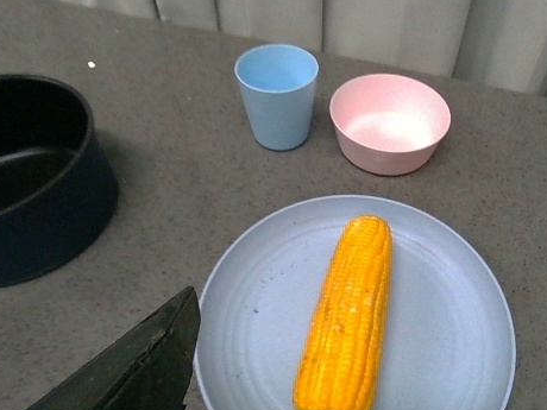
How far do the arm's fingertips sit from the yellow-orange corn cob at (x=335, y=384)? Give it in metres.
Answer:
Distance is 0.205 metres.
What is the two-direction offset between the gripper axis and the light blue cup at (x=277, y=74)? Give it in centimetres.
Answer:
You'd move 7.9 centimetres left and 6.8 centimetres down.
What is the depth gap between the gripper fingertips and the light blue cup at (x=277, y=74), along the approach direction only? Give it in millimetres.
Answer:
Looks like 408 millimetres.
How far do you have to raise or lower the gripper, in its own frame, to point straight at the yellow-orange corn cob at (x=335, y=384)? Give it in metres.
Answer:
You'd move 0.171 metres down.
